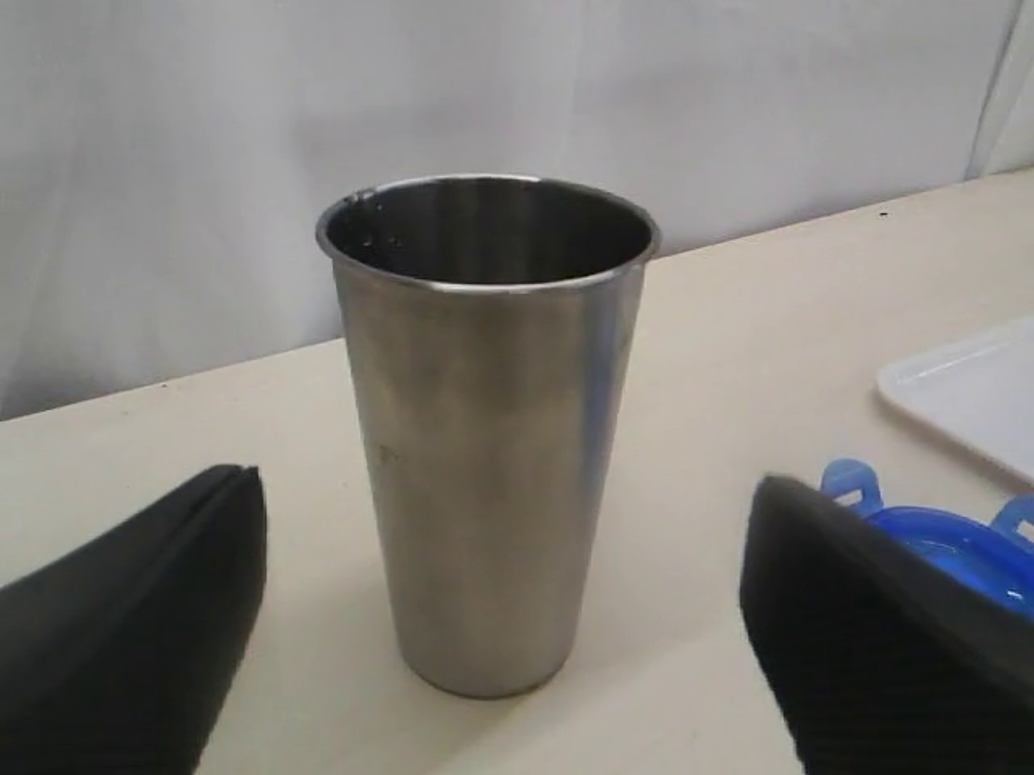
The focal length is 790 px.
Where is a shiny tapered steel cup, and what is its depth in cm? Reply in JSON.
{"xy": [485, 436], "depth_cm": 19.2}
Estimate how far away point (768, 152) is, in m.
0.601
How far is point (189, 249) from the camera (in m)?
0.406
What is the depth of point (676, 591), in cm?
28.9
